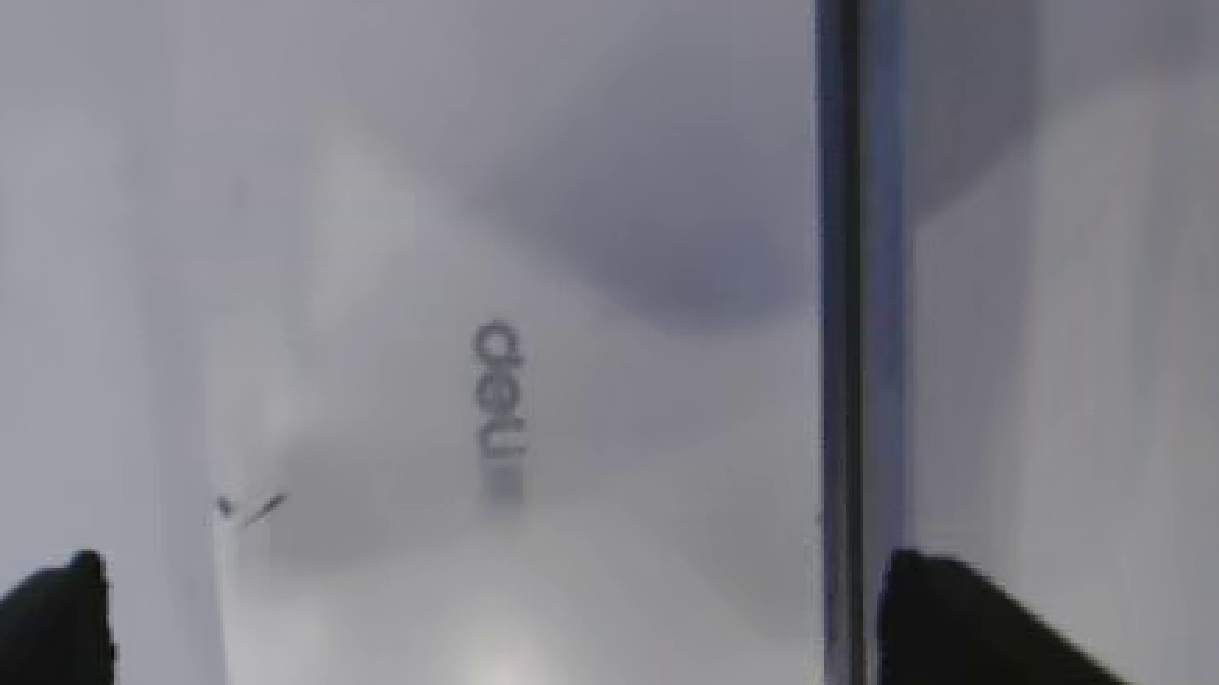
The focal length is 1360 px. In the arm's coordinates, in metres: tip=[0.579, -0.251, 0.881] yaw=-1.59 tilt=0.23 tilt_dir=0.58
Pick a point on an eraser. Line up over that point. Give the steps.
Eraser: pixel (507, 388)
Going straight down, the gripper lands at: (506, 573)
Offset right in the picture ~ 0.000 m
Offset up in the picture ~ 0.019 m
Picture right, in the arm's axes = (cos(yaw), sin(yaw)) = (cos(-1.59), sin(-1.59)) = (-0.019, -1.000)
Picture up, in the arm's axes = (-sin(yaw), cos(yaw)) = (1.000, -0.019)
Move = offset right * picture right + offset up * picture up = 0.000 * (-0.019, -1.000) + 0.019 * (1.000, -0.019) = (0.019, 0.000) m
Target = tip + move = (0.579, -0.251) + (0.019, 0.000) = (0.598, -0.251) m
Length of the move = sqrt(0.019**2 + 0.000**2) = 0.019 m
Lined up before moving (within 0.02 m)? 0.019 < 0.02, so yes
